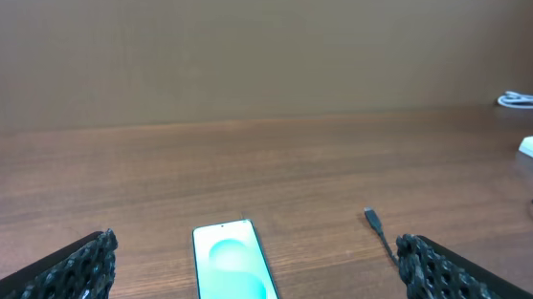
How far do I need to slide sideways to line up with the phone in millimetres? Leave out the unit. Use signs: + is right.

-27

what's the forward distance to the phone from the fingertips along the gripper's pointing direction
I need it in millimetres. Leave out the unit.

140

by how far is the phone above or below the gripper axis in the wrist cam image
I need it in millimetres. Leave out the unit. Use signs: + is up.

-175

